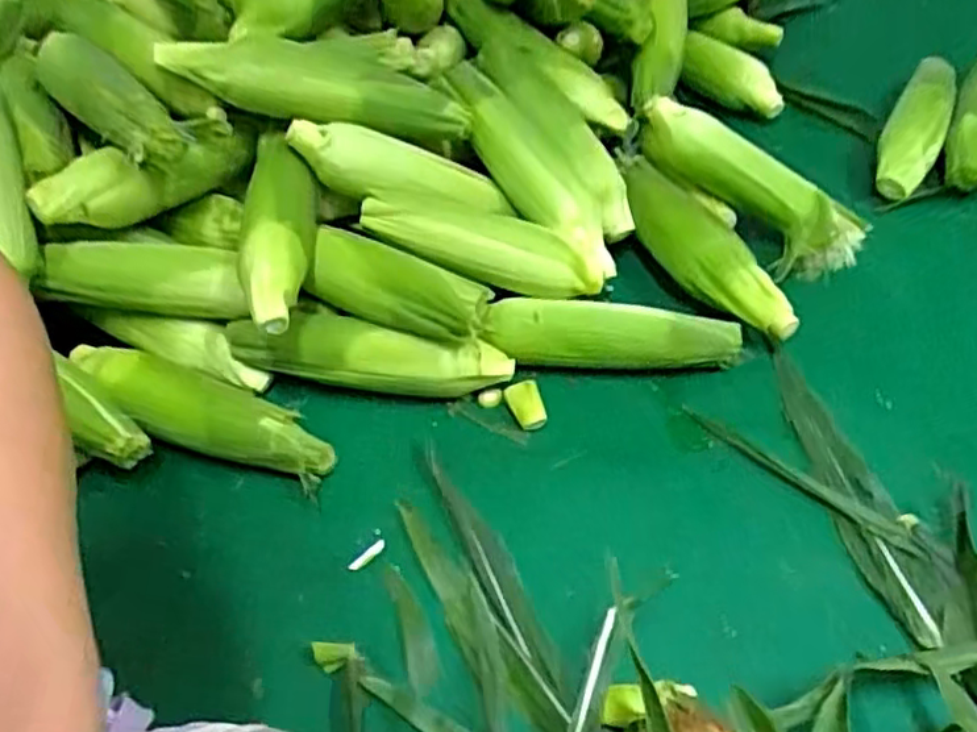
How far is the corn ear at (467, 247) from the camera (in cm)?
65.9
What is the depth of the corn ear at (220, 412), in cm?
64.1
